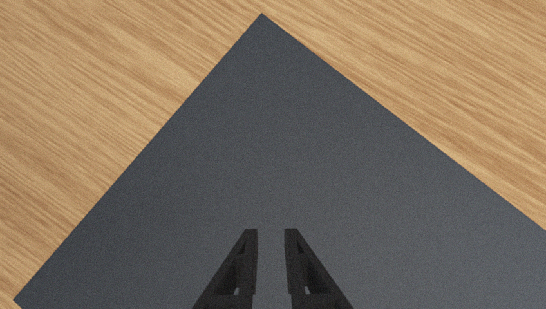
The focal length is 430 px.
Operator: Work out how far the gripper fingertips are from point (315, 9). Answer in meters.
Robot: About 0.165 meters
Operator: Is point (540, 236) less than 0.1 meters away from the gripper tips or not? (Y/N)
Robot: N
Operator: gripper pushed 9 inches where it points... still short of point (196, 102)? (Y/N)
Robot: N
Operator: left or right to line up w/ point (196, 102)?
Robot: Left
